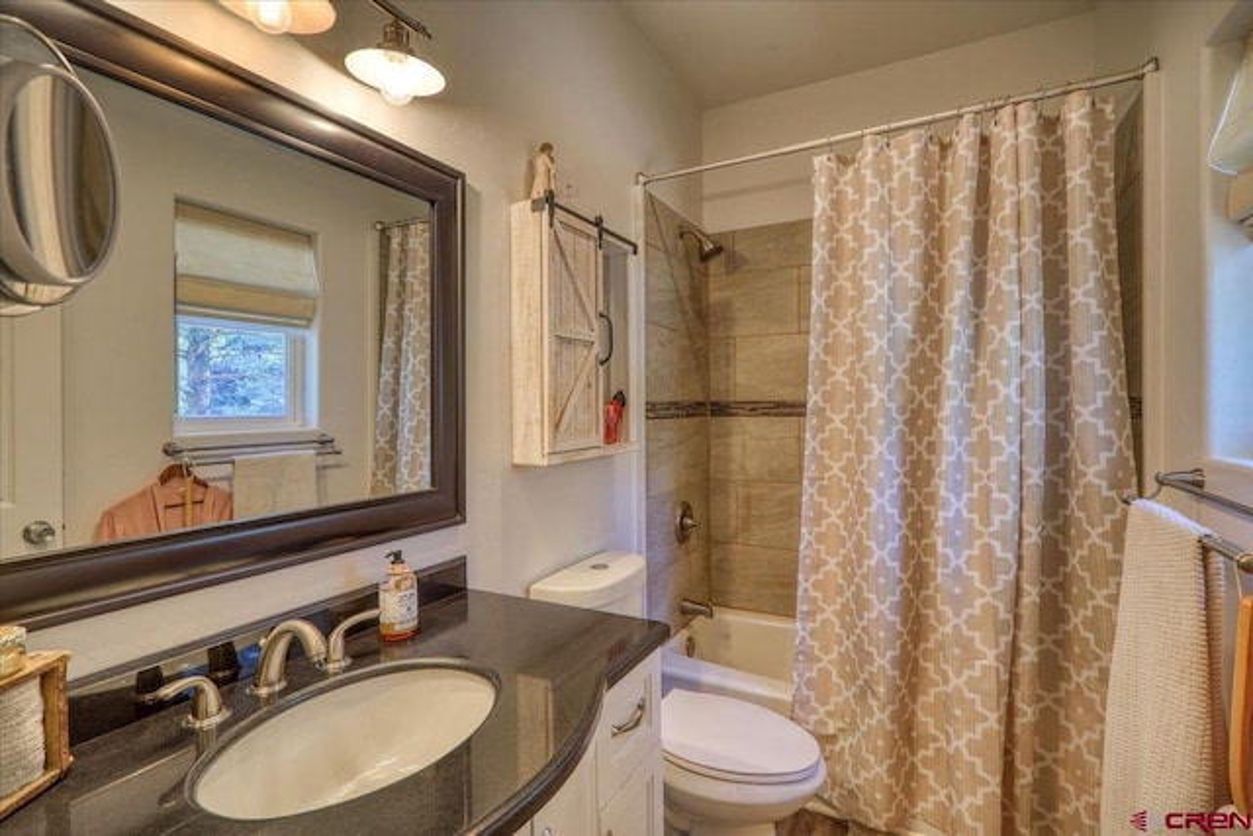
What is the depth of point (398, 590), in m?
1.02
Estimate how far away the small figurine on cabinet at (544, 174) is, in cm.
143.4
